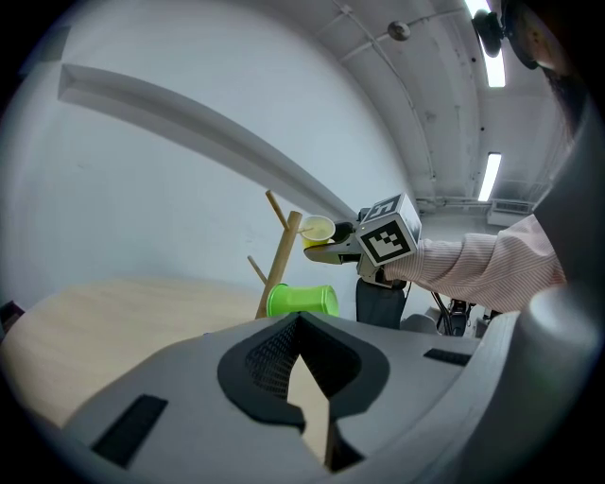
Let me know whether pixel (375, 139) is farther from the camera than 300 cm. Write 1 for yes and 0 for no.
0
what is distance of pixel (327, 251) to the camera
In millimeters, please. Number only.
241
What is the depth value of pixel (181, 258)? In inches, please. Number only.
22
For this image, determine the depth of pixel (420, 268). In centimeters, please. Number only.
19
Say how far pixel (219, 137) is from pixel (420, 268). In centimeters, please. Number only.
93
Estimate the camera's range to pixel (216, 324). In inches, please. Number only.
13
